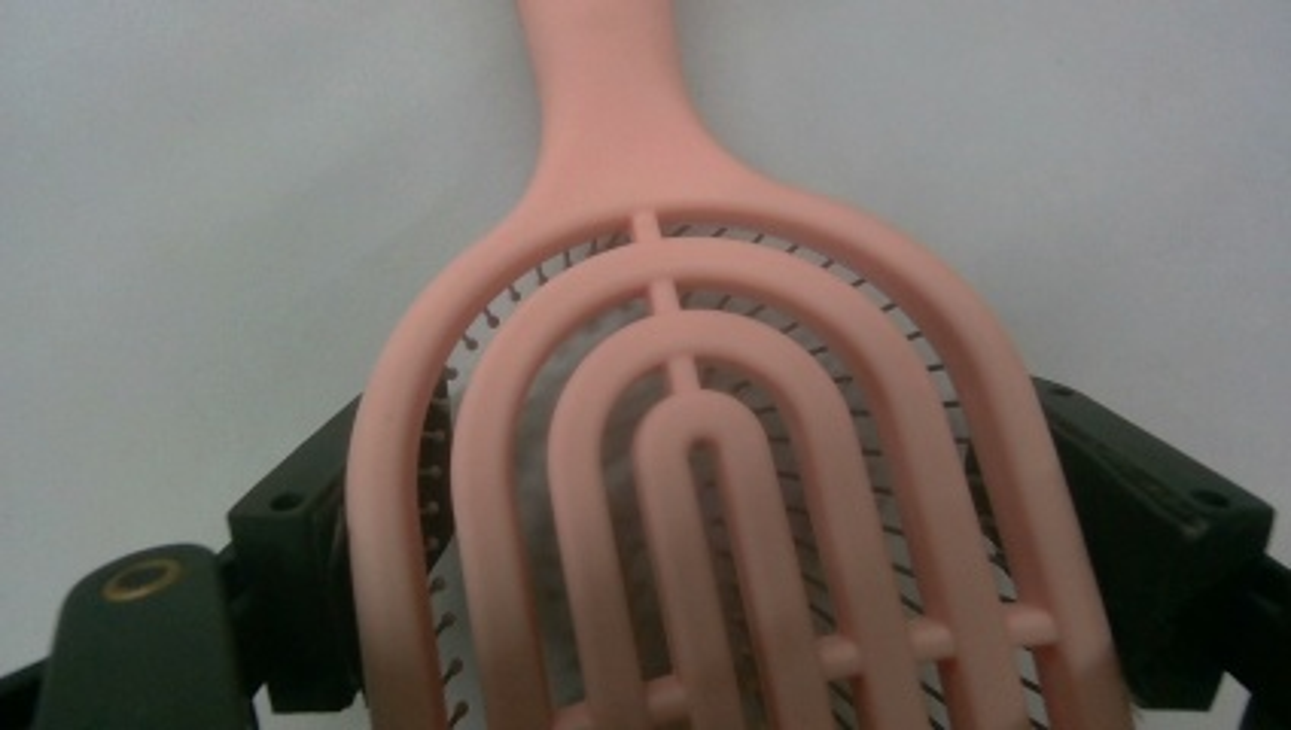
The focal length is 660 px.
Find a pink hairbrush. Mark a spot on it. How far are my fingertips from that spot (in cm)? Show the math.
Where the fingertips would meet: at (702, 409), depth ≈ 11.4 cm
Pink hairbrush: at (844, 615), depth ≈ 6.1 cm
Ahead = object depth − fingertip depth = 6.1 − 11.4 = -5.3 cm
Right of the fingertips ≈ 0.9 cm
Down from the fingertips ≈ 1.6 cm
Total distance = √(ahead² + right² + down²) = √((-5.3)² + 0.9² + 1.6²) = 5.6 cm
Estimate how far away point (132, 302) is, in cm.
10.8
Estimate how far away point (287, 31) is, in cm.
11.4
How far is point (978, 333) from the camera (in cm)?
6.8
